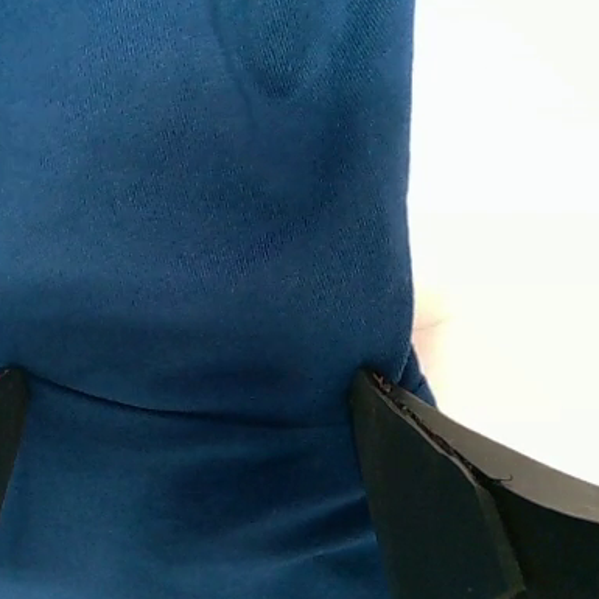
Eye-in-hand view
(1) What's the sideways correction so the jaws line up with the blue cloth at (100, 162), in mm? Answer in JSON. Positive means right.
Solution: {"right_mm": -18}
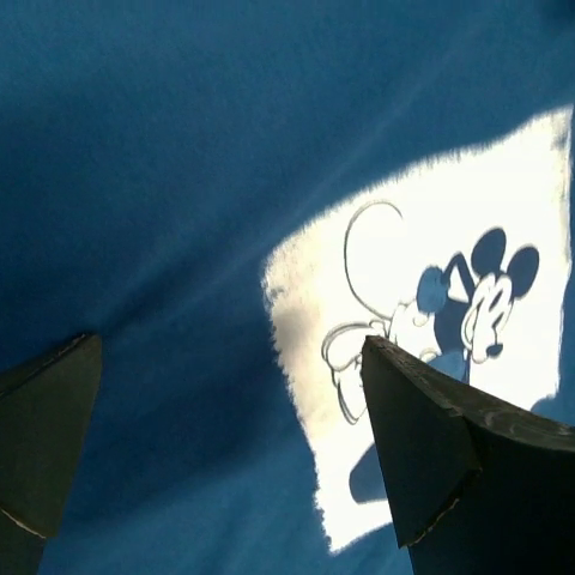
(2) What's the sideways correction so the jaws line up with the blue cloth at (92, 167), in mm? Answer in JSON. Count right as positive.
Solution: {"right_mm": -37}
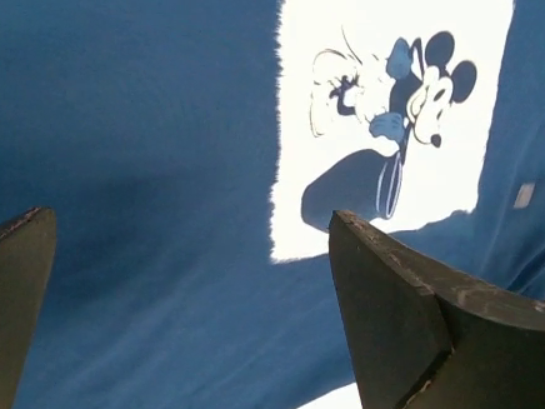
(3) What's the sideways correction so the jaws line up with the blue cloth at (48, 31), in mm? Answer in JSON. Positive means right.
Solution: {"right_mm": -59}
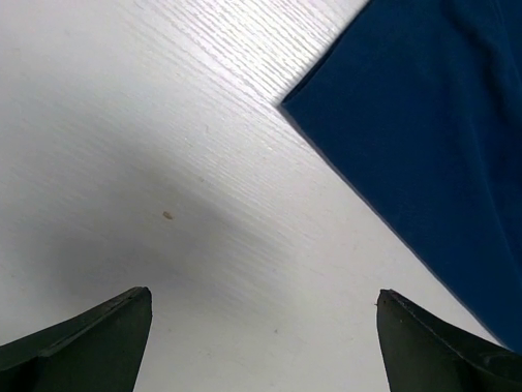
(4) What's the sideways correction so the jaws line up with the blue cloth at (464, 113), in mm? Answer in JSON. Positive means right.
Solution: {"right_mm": 123}
